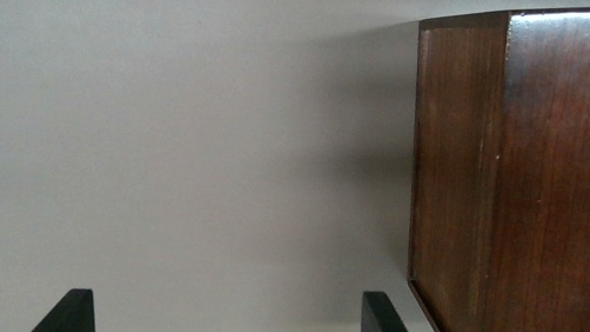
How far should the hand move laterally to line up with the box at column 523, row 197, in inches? Right by 9.0 inches.
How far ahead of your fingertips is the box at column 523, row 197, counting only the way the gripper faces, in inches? 8.2 inches.
